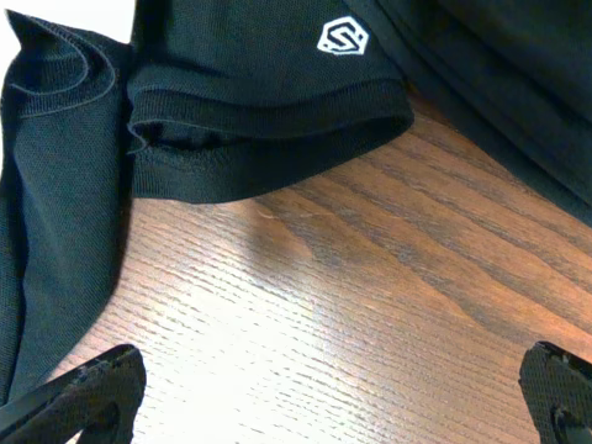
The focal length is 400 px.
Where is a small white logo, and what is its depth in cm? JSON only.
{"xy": [344, 41], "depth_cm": 14.7}
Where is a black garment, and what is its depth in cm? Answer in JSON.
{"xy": [576, 84], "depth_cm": 15.6}
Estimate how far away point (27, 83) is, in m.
0.133
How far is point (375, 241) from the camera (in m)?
0.166
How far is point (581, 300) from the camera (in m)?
0.169
